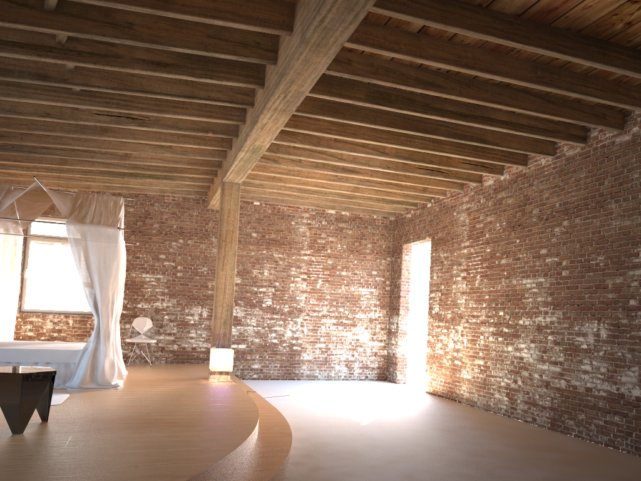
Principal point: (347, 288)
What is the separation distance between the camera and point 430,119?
6.95 m

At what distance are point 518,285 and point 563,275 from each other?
926 millimetres

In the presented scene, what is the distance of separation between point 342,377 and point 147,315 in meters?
4.25

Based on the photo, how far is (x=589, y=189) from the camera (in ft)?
22.8

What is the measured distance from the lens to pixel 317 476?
470 centimetres

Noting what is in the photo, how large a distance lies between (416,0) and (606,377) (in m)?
4.70

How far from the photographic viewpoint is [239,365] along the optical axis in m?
11.3

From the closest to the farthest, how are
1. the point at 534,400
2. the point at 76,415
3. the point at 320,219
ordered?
the point at 76,415, the point at 534,400, the point at 320,219

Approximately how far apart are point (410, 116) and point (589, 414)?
4261 millimetres

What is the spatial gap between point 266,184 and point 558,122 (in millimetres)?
5429

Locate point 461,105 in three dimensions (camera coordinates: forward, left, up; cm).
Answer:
(643, -131, 213)

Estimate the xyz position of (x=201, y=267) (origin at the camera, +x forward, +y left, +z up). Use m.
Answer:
(11.12, 2.95, 0.43)

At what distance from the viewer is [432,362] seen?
10.4 metres

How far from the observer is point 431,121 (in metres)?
6.95

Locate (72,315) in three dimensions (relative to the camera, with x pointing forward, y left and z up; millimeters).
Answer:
(10299, 5129, -504)

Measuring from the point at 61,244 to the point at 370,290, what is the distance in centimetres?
628

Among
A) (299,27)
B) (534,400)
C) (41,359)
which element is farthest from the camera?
(534,400)

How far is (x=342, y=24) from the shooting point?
12.8 ft

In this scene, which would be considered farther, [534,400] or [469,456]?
[534,400]

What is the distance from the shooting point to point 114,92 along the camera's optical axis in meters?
5.76

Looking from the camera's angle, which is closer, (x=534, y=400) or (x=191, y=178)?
(x=534, y=400)

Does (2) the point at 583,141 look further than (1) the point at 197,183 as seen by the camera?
No

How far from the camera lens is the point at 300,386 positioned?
10.7 meters
